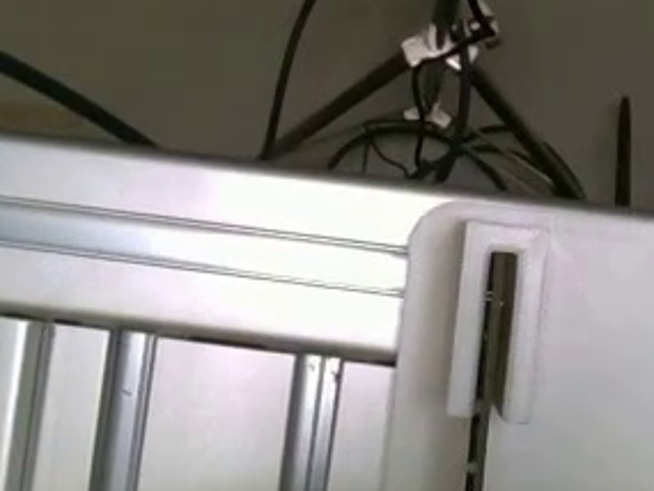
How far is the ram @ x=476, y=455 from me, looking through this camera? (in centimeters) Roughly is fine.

Somewhere near 18 centimeters.

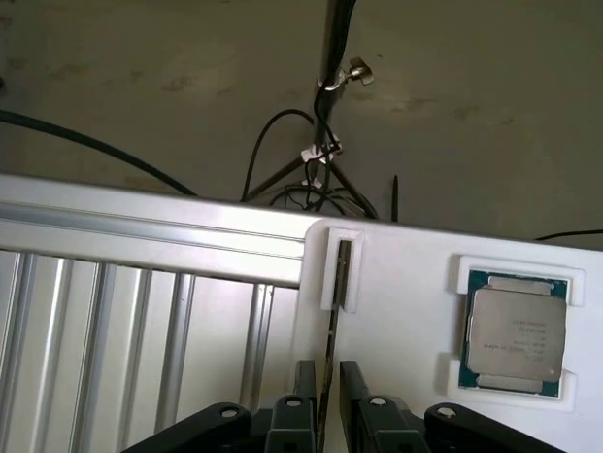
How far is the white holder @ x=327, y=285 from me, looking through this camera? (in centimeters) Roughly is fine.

Somewhere near 18 centimeters.

